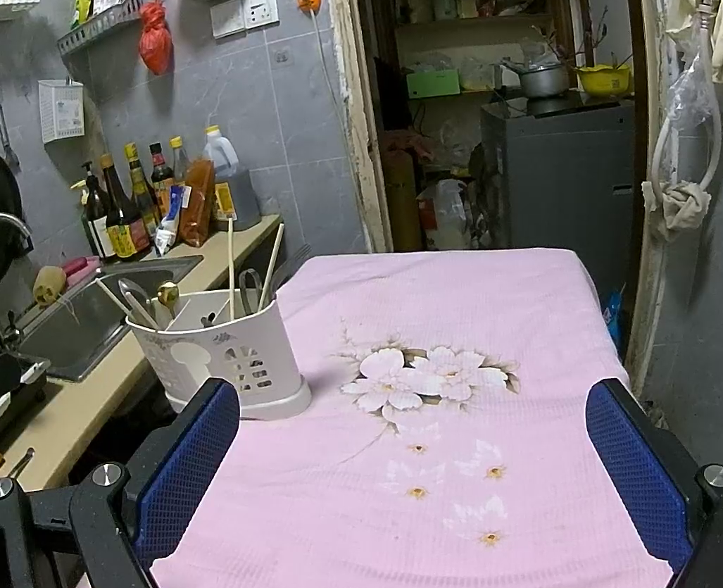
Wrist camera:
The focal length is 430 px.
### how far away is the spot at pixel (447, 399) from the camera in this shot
The camera is 42.2cm from the spot at pixel (447, 399).

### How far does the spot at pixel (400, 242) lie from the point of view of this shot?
It's about 186.1cm away.

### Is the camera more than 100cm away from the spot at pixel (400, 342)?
No

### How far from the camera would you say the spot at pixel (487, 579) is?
About 24.8cm.

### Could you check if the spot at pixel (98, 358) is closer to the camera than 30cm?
No

